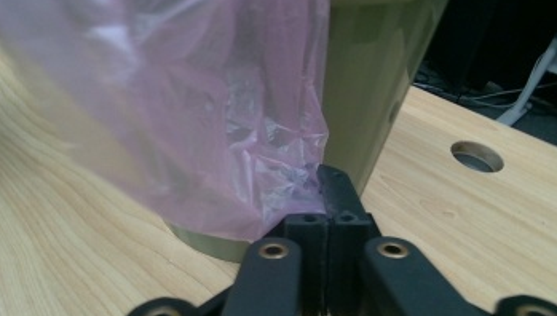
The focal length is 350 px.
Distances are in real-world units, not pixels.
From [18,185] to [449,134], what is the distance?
39.4 cm

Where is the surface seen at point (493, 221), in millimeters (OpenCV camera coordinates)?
(171, 50, 269)

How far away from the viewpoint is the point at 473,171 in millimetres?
317

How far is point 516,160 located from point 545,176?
0.090ft

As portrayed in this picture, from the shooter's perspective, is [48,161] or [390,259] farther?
[48,161]

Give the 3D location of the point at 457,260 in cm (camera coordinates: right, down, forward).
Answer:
(12.5, 7.2, 23.8)

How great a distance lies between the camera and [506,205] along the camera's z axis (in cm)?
28.4

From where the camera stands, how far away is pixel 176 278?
0.21 meters

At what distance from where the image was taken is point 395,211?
0.27m

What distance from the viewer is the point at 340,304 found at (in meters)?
0.08

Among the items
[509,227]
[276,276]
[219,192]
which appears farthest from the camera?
[509,227]

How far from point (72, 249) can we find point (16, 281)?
0.107ft

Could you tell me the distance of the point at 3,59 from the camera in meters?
0.43

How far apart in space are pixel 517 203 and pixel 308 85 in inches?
10.61

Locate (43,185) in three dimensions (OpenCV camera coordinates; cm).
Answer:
(-18.1, 2.2, 27.0)

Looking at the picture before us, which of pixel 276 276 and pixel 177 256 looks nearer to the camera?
pixel 276 276

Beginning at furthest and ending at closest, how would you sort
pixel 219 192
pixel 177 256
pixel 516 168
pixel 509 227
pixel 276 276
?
pixel 516 168, pixel 509 227, pixel 177 256, pixel 219 192, pixel 276 276

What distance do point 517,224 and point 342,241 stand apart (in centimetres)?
26.0

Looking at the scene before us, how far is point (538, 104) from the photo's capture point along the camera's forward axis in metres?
1.72

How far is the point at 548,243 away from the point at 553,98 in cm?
188.1

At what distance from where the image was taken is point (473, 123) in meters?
0.38

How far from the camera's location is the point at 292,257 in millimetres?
68

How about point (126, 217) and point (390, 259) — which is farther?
point (126, 217)
